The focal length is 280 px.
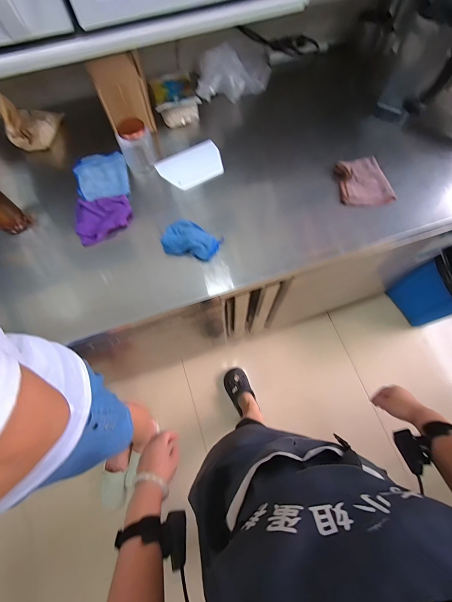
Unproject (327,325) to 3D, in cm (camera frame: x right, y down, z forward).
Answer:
(55.1, 13.1, 150.9)

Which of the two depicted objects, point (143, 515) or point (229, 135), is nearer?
point (143, 515)

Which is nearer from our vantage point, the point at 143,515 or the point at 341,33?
the point at 143,515

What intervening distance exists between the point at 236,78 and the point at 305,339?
122.3 cm

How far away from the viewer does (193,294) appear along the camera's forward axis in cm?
147.4

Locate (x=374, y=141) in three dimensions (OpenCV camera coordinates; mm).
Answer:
(527, -568, 987)

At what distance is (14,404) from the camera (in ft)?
0.896

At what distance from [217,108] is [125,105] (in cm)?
33.0

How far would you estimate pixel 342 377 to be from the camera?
1482 mm

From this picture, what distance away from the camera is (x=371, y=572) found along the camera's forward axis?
0.206 metres

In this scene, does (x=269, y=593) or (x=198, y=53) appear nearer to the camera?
(x=269, y=593)

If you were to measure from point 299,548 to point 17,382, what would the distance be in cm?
31.2

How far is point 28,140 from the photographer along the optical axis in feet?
2.690

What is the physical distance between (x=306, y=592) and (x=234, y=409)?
117.0 cm

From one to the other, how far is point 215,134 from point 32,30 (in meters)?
0.600

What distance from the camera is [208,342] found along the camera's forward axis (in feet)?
4.656

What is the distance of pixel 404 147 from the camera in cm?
94.6

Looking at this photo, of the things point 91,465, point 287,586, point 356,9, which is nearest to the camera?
point 287,586

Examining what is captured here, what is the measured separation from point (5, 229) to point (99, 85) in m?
0.443

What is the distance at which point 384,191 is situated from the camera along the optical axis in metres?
0.772

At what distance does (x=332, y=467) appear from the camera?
0.364m

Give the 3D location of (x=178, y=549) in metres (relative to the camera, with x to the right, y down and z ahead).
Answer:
(-0.074, 0.389, 0.434)

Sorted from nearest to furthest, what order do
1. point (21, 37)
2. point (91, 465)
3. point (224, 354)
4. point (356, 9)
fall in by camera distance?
point (21, 37)
point (91, 465)
point (356, 9)
point (224, 354)
